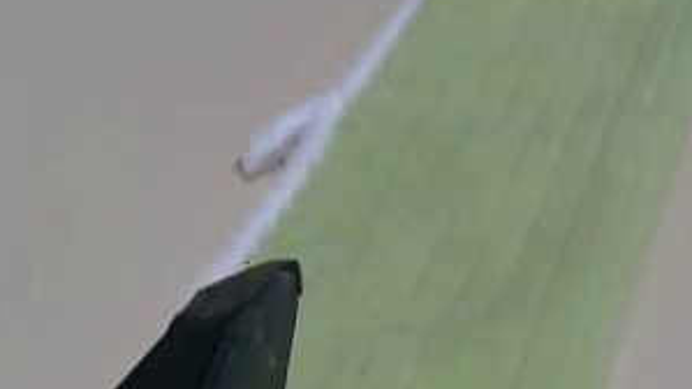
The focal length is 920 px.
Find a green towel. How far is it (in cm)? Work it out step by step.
Location: (468, 225)
Endpoints: (272, 239), (611, 350)
Apparent size = √((611 - 272)² + (350 - 239)²) = 357 px
Physical size ≈ 11.0 cm
Depth = focal length × physical size / apparent size = 920 × 11.0 / 357 = 28.3 cm
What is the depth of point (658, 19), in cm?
37.3
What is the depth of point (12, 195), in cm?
30.5
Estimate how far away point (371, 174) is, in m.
0.31
